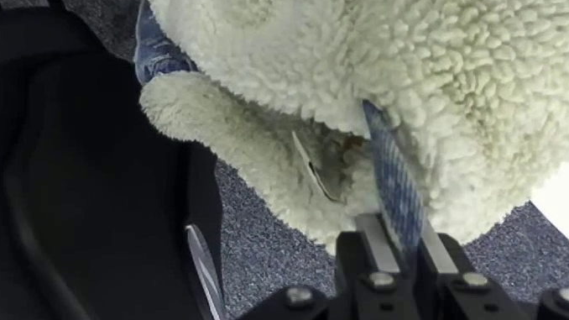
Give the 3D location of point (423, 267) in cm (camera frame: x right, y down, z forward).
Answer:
(3.3, 2.6, 13.8)

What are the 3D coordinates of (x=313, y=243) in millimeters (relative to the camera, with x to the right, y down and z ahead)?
(69, 200, 1359)

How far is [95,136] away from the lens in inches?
16.88

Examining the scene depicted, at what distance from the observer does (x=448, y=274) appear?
13.0 cm

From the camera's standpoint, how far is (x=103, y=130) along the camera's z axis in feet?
1.463

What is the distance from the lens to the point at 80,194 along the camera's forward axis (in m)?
0.361

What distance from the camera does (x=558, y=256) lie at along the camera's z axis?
54.55 inches

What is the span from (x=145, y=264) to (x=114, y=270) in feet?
0.125

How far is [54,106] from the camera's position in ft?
1.388

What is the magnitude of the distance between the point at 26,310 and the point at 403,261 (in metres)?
0.194

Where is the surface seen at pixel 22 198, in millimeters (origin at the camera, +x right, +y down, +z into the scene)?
(-144, 21, 315)

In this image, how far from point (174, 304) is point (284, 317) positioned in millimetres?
289

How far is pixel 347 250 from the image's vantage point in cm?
14.8

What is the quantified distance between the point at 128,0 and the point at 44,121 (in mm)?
803

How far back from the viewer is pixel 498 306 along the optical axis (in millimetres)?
117

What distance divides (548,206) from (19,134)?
0.419m

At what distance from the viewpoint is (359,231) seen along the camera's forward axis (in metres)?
0.158
